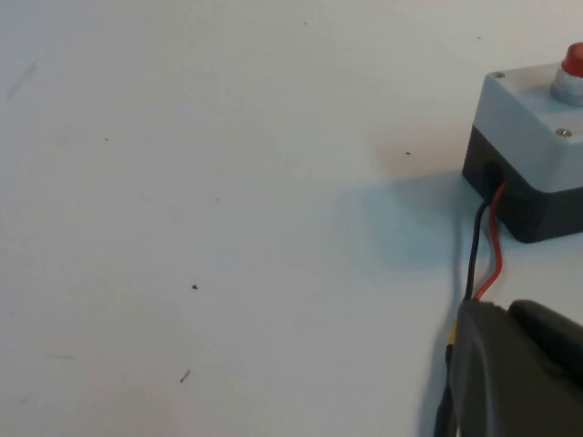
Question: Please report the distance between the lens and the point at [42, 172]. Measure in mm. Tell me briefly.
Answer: About 376 millimeters.

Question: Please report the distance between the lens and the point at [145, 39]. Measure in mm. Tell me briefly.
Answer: About 529 millimeters.

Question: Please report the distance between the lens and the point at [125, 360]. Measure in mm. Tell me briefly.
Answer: About 259 millimeters.

